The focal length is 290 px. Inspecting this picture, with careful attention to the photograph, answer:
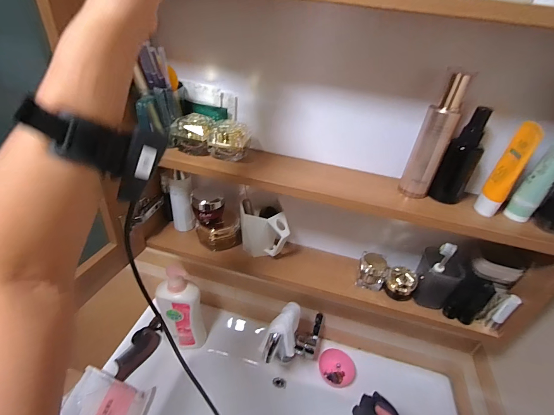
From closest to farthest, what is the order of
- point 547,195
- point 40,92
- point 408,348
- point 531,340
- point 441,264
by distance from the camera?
point 40,92 → point 547,195 → point 441,264 → point 531,340 → point 408,348

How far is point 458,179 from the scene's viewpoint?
42.3cm

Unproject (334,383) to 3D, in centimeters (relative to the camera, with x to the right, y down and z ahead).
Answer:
(14.4, 44.0, 73.4)

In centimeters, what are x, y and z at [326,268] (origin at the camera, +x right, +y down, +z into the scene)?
(9.9, 12.2, 58.1)

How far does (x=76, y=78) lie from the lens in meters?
0.214

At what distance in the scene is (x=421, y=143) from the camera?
41.1cm

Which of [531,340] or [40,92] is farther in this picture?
[531,340]

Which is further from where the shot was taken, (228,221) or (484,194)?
(228,221)

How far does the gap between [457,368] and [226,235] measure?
67.6cm

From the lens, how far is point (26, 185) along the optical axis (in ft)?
0.691

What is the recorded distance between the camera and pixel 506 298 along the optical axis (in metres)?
0.467

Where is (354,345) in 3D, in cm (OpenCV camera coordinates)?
(21.1, 37.4, 79.7)

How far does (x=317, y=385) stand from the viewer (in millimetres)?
738

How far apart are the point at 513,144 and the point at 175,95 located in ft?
1.626

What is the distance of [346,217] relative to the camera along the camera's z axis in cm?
59.0

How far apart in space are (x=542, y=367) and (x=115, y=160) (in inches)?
29.02

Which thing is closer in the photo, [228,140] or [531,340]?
[228,140]

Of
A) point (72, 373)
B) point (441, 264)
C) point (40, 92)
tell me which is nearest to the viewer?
point (40, 92)

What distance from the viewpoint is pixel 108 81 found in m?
0.228

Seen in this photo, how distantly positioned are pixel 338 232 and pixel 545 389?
43.3 cm

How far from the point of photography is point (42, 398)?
0.606 feet

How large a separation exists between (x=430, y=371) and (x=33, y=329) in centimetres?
87.1

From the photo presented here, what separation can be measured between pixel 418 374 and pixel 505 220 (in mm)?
520
